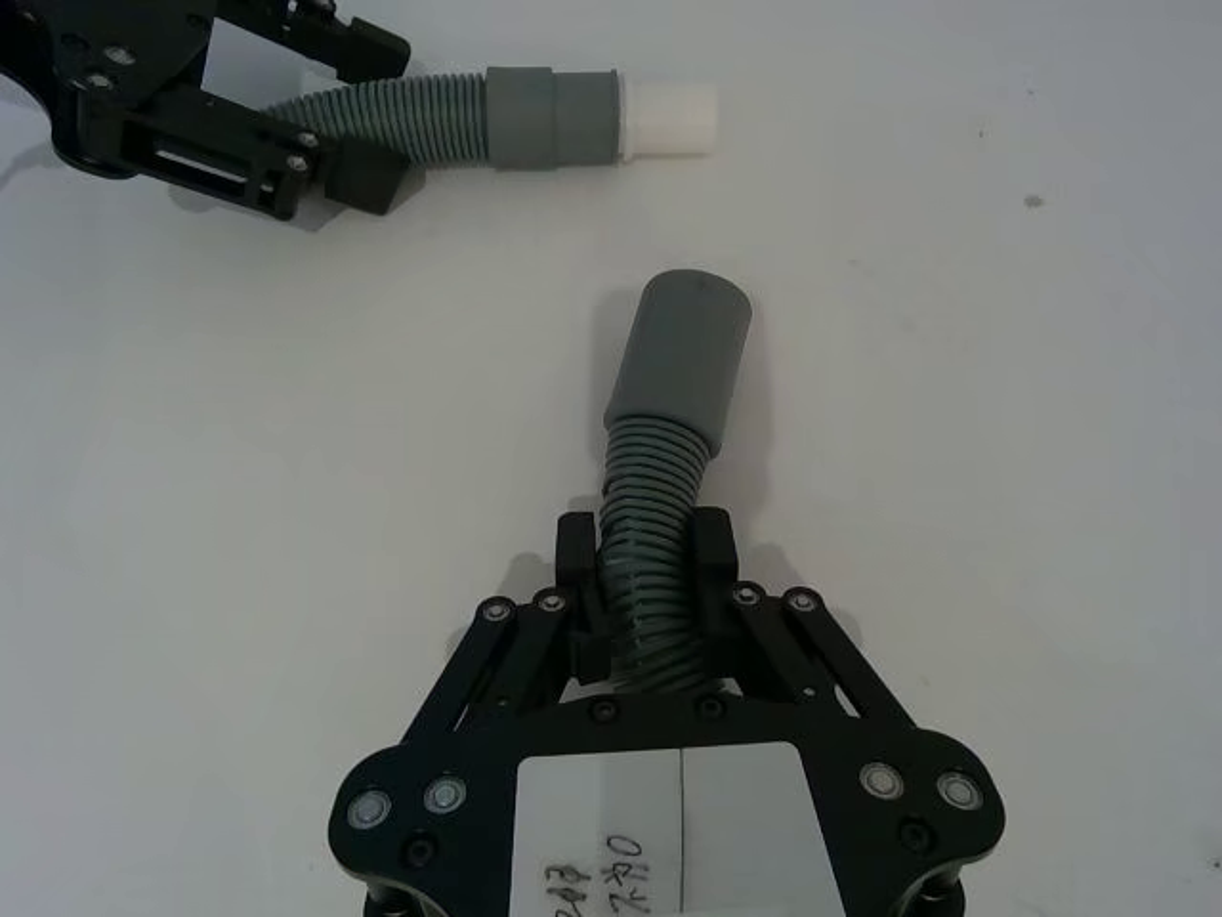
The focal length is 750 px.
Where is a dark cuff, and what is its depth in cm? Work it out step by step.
Location: (680, 354)
Opposite edges: (629, 341), (735, 372)
Apparent size = √((735 - 629)² + (372 - 341)²) = 110 px
Actual size ≈ 2.7 cm
Distance = focal length · actual size / apparent size = 750 · 2.7 / 110 = 18.4 cm
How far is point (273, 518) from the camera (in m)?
0.19
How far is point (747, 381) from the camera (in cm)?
20.1
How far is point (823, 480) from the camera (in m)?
0.19
